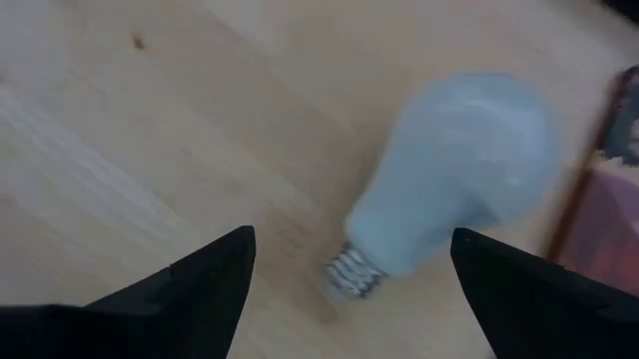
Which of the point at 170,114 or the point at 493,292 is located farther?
the point at 170,114

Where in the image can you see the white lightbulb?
[450, 175]

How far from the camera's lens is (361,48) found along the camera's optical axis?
0.163 m

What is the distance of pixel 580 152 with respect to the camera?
0.156 metres

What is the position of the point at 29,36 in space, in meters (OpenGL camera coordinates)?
(-0.147, 0.073, -0.161)

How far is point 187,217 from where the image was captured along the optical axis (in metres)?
0.152

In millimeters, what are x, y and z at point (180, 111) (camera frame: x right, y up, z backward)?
(-69, 34, -158)

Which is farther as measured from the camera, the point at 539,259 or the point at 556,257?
the point at 556,257

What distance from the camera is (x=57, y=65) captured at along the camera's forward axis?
16.0 cm

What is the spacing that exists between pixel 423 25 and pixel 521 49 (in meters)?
0.051

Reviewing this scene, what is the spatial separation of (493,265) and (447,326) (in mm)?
78

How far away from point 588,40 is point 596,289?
16.1 cm

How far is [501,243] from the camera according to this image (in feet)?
0.295

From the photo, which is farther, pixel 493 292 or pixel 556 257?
pixel 556 257

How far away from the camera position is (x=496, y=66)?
163 millimetres

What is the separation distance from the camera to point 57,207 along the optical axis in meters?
0.151

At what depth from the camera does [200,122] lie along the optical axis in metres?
0.157

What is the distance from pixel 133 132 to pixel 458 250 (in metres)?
0.152
